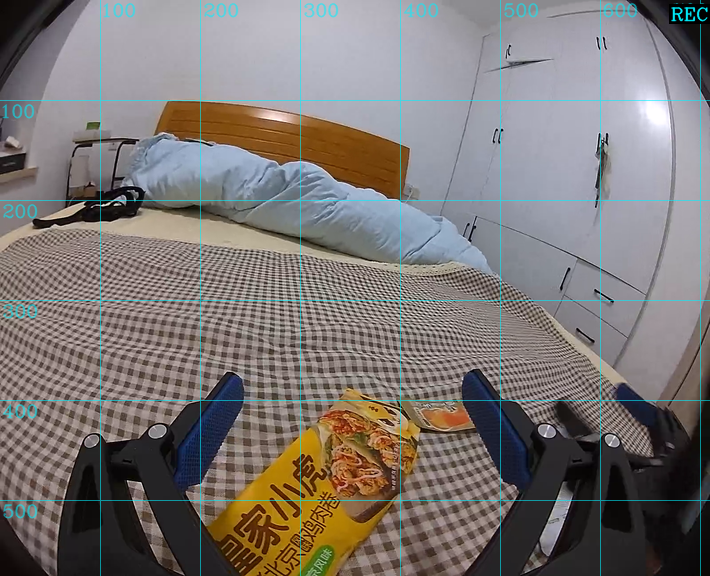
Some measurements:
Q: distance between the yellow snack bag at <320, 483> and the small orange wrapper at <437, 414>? 16.3 centimeters
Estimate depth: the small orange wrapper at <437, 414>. 24.7 centimeters
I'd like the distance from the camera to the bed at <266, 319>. 33.2 centimeters
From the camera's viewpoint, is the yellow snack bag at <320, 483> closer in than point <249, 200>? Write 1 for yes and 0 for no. 1
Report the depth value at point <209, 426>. 7.7 centimeters
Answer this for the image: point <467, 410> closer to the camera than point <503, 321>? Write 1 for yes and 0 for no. 1
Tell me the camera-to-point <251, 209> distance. 76.3 centimeters
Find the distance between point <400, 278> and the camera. 67.3 centimeters
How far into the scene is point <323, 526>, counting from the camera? 9.9 centimeters
